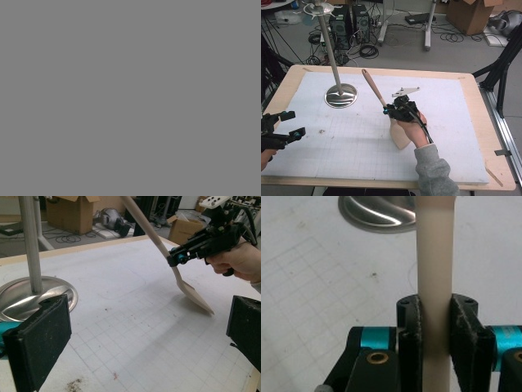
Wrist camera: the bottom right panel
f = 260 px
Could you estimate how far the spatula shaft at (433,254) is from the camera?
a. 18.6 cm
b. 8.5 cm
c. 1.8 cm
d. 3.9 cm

b

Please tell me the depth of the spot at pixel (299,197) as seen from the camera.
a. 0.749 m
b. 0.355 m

b

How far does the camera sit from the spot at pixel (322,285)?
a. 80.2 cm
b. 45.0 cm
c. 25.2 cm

c

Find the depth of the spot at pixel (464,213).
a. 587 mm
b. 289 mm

b

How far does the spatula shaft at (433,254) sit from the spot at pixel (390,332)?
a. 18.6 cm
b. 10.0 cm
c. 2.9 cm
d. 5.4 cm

c

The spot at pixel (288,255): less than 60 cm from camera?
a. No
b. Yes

b

